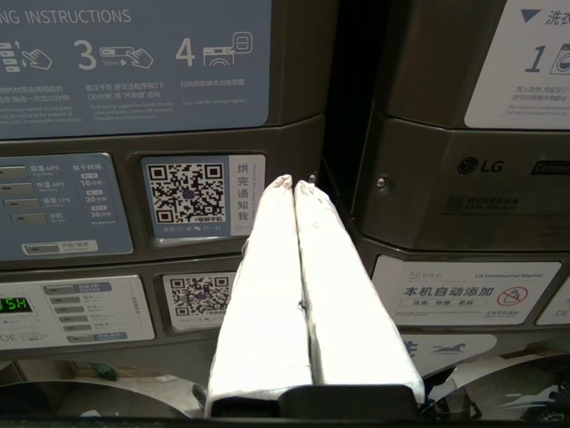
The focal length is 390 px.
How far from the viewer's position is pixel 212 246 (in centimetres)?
36.5

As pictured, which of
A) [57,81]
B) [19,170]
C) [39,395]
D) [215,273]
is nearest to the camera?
[57,81]

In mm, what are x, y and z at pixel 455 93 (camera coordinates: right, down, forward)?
(126, -91, 302)

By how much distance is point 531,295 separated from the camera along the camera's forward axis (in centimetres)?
45.6

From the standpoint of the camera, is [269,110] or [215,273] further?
[215,273]

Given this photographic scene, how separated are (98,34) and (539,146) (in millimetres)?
342

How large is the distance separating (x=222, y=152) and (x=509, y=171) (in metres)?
0.243

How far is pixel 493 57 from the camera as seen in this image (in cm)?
28.5

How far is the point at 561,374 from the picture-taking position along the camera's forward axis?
63.2 centimetres

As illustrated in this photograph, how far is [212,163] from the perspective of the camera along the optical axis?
0.312m

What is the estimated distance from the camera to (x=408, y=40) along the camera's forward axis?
11.64 inches

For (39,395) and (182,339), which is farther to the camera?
(39,395)

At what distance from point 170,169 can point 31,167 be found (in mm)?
103

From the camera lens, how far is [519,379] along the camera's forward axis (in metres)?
0.624

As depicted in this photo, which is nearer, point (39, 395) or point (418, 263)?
point (418, 263)

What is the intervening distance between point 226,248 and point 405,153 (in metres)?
0.183

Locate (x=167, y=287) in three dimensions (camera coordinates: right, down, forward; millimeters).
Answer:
(-121, 75, 392)

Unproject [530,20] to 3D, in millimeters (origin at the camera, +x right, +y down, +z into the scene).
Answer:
(162, -128, 271)

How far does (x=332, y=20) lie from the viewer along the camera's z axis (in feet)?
0.931

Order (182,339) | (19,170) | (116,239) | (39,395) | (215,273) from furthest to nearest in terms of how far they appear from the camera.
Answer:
(39,395) → (182,339) → (215,273) → (116,239) → (19,170)

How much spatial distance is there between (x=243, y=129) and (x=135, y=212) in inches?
4.70

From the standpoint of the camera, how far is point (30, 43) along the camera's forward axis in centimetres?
23.5

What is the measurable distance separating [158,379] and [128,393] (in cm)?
6.0
